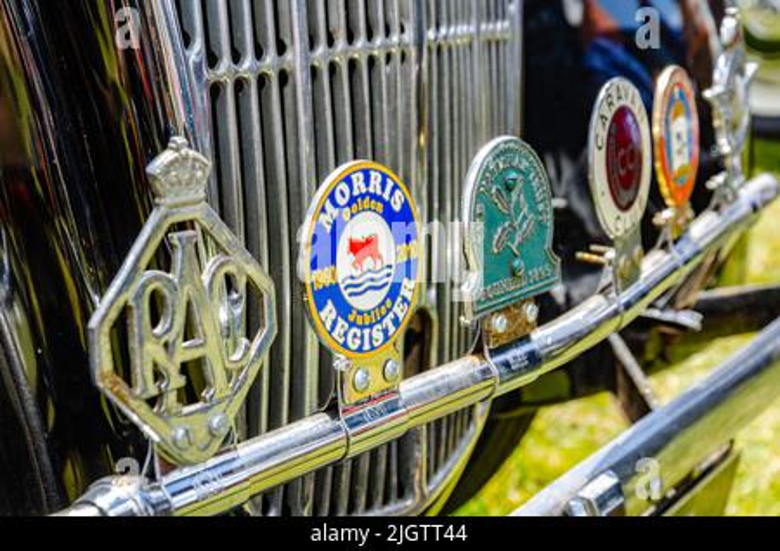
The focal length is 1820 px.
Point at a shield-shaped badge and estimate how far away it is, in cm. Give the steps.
Location: (507, 238)
Endpoints: (505, 340), (510, 137)
Size in pixels = √((510 − 505)² + (340 − 137)²) = 203 px
Real size ≈ 9.8 cm
Depth = focal length × real size ÷ size in pixels = 1820 × 9.8 ÷ 203 = 87.9 cm
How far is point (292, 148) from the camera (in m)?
0.83
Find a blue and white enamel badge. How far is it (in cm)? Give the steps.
Location: (361, 260)
Endpoints: (357, 359), (364, 162)
Size in pixels = √((364 − 357)² + (359 − 162)²) = 197 px
Real size ≈ 8.6 cm
Depth = focal length × real size ÷ size in pixels = 1820 × 8.6 ÷ 197 = 79.5 cm
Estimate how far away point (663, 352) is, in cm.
118.2
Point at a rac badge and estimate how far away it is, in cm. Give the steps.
Location: (184, 319)
Endpoints: (177, 461), (184, 142)
Size in pixels = √((184 − 177)² + (461 − 142)²) = 319 px
Real size ≈ 12.9 cm
Depth = focal length × real size ÷ size in pixels = 1820 × 12.9 ÷ 319 = 73.6 cm
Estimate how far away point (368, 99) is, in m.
0.87
